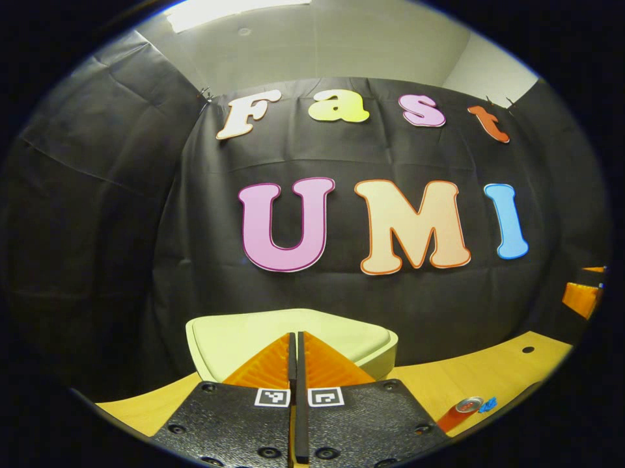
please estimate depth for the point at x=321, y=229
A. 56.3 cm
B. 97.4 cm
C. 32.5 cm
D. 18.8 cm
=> A
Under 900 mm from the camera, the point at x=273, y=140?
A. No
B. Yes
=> B
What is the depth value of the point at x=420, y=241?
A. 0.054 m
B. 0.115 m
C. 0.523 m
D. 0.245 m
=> C
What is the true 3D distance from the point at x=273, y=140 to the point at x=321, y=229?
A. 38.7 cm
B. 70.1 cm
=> A
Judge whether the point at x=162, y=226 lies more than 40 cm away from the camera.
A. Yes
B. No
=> A
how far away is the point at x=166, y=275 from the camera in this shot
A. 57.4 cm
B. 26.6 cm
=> A
